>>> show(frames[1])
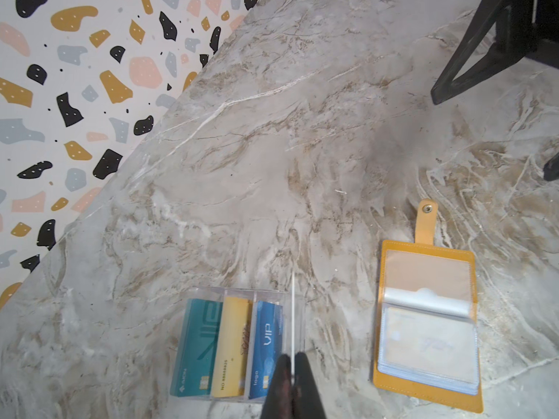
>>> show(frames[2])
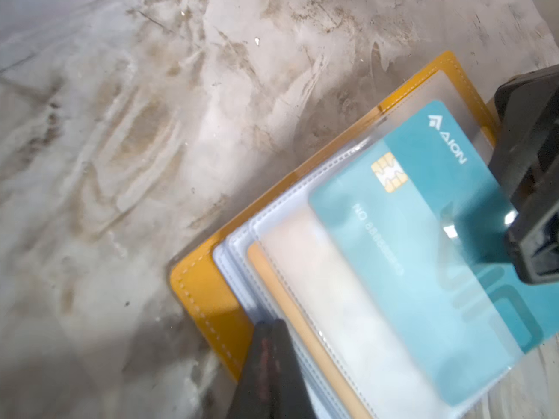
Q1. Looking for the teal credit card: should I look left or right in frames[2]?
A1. Right.

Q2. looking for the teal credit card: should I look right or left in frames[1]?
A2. Left.

